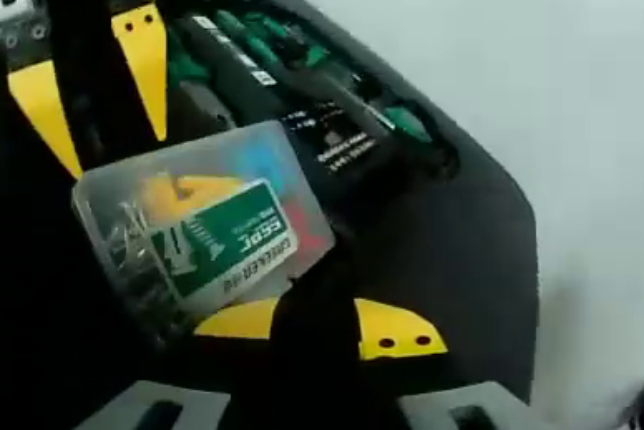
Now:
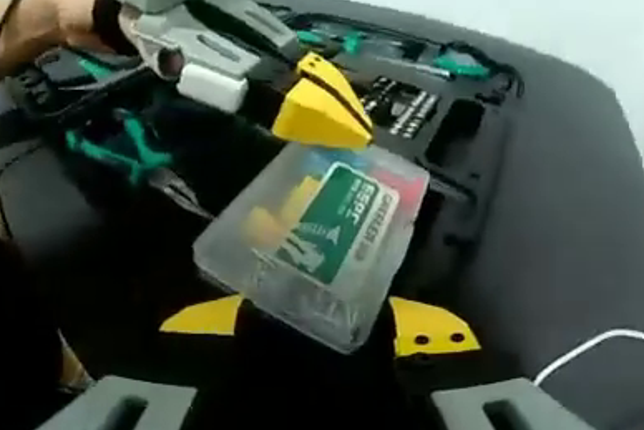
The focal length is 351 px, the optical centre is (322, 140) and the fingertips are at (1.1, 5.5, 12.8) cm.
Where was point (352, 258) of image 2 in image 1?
[220, 284]
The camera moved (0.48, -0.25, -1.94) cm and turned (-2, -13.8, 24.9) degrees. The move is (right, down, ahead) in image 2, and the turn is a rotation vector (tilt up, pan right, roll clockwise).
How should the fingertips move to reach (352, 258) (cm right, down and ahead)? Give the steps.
Same point in image 1: (220, 284)
Lens distortion: too large to triangulate
Depth ≈ 14.0 cm
Right of the camera ≈ 1.3 cm
Down from the camera ≈ 4.9 cm
From the fingertips = (right, down, depth) − fingertips = (1.3, 4.9, 14.0) − (1.1, 5.5, 12.8) = (0.2, -0.6, 1.2) cm
Would the fingertips close on that exact spot? maybe
